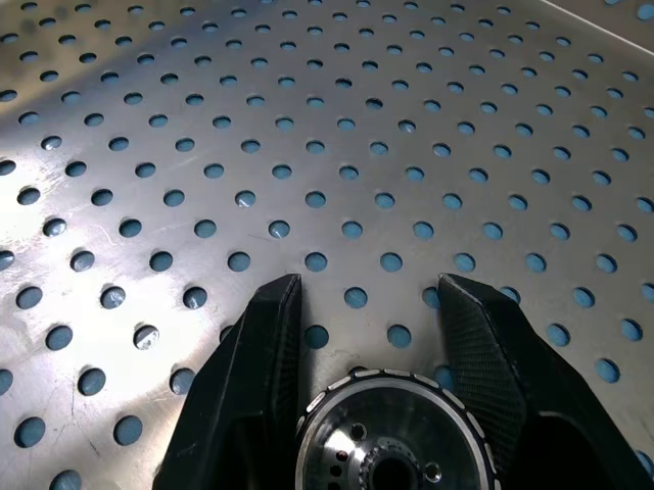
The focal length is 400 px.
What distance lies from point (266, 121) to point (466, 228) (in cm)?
7.3

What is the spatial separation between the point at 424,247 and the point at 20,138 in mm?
131

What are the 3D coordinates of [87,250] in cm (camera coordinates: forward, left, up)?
(11.0, 6.4, -0.1)

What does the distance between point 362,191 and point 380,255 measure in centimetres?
2.2

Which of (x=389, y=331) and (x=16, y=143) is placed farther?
(x=16, y=143)

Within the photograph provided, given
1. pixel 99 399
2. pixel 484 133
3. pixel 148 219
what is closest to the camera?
pixel 99 399

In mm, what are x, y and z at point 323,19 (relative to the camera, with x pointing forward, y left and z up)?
(163, -1, 92)

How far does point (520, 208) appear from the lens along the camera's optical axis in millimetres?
125

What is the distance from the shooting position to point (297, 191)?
4.82 inches

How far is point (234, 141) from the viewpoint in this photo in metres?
0.131

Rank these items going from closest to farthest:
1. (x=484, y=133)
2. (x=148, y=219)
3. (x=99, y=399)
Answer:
(x=99, y=399) → (x=148, y=219) → (x=484, y=133)

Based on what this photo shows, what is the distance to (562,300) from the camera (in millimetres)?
110

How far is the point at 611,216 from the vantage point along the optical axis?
125mm

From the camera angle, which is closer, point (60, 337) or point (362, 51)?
point (60, 337)

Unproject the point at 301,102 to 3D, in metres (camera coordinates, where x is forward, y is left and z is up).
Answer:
(0.141, 0.007, 0.050)

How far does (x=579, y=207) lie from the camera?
0.417 ft

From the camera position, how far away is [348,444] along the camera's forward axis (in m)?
0.076

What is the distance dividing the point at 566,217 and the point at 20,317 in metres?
0.155

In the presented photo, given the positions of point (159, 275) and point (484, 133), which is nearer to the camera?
point (159, 275)

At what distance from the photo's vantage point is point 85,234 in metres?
0.112

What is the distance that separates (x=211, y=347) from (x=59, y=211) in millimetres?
62

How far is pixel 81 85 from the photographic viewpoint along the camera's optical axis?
0.461 ft

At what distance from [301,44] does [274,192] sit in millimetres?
71
